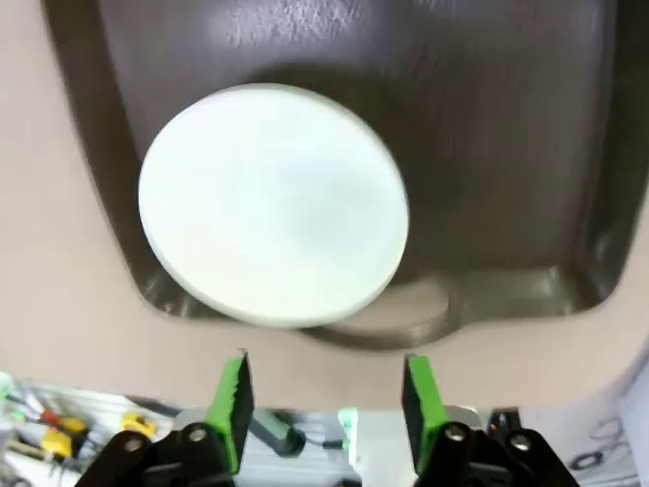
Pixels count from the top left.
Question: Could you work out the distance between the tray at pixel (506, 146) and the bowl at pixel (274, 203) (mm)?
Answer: Roughly 118 mm.

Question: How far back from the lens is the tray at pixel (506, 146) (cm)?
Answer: Roughly 19.6 cm.

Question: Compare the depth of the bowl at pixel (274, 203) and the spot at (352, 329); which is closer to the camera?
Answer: The bowl at pixel (274, 203).

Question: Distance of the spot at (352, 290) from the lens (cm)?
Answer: Roughly 18.7 cm.

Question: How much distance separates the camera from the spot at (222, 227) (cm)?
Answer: Roughly 17.5 cm.

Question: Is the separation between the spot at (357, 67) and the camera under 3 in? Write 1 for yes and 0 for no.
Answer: 0

